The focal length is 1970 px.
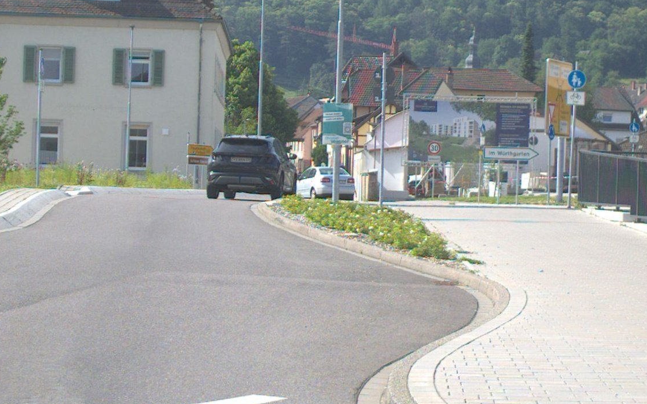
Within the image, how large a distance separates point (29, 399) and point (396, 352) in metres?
3.93

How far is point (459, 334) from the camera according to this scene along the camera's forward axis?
16198 mm

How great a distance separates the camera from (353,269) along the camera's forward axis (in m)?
22.7

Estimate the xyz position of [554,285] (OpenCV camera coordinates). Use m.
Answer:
(2.37, 0.86, 20.28)

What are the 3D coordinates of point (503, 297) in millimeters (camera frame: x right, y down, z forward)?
(1834, 968, 20082)

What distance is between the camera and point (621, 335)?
15057mm

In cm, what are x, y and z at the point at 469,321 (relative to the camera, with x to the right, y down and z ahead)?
(130, 105, 1744)

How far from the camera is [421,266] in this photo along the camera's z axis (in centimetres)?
2388

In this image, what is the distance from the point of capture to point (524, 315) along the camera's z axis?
55.1 ft

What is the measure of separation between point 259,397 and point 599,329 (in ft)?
15.1

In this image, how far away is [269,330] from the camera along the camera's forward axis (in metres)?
15.8

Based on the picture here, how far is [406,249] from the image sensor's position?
2569cm

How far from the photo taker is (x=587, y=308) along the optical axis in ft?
57.1

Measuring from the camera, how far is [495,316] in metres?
18.0
